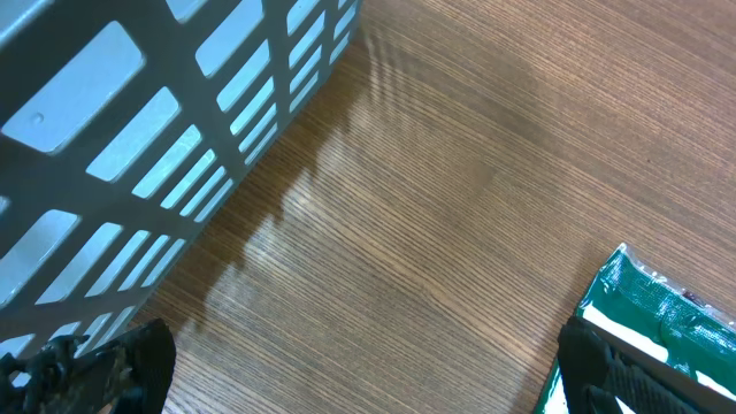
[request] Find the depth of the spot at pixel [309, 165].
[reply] 24.1 cm.
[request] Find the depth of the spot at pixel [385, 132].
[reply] 25.1 cm.
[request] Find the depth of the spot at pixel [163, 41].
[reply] 7.9 cm.
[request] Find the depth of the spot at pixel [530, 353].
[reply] 22.7 cm.
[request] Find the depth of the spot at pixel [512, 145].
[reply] 25.8 cm.
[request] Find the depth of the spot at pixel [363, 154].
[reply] 24.6 cm.
